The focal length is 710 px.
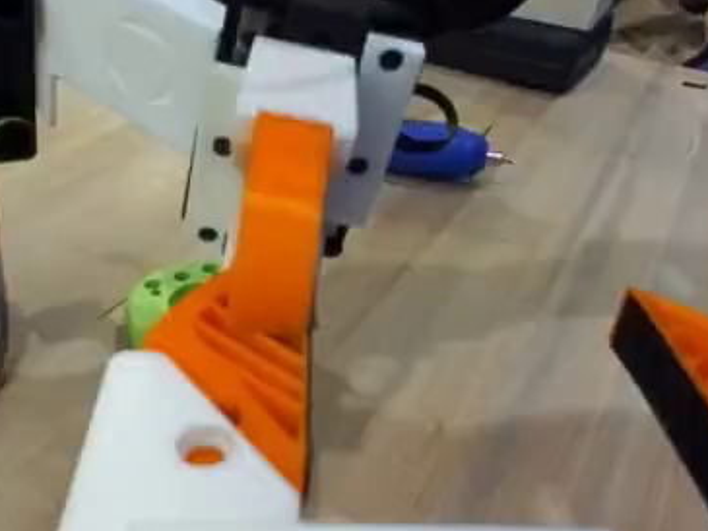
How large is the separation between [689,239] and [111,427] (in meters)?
0.520

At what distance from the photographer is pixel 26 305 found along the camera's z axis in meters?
0.429

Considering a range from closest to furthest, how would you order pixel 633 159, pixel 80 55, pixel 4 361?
pixel 80 55 < pixel 4 361 < pixel 633 159

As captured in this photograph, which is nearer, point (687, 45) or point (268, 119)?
point (268, 119)

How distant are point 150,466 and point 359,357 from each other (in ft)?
0.923

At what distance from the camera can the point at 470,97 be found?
2.528 feet

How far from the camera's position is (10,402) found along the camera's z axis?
0.363 m

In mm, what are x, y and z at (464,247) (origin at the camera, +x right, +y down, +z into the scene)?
(80, -13, 528)

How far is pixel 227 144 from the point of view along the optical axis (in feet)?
0.806

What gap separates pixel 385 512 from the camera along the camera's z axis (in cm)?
33.4

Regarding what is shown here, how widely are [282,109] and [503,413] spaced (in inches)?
10.49

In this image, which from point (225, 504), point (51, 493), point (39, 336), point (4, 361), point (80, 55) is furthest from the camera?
point (39, 336)

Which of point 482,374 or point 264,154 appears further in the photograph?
point 482,374

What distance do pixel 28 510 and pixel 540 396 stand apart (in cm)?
27.5

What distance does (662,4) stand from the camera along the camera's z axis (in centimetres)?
151.9

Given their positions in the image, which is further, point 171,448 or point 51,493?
point 51,493

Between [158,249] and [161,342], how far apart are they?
351mm

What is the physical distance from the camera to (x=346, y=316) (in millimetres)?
450

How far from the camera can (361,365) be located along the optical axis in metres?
0.415

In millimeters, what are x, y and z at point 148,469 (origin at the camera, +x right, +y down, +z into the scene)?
(-42, 42, 140)

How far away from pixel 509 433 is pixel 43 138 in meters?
0.473

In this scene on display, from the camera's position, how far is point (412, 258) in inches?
20.09

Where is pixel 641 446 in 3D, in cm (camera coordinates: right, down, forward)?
(15.0, 9.6, 38.5)
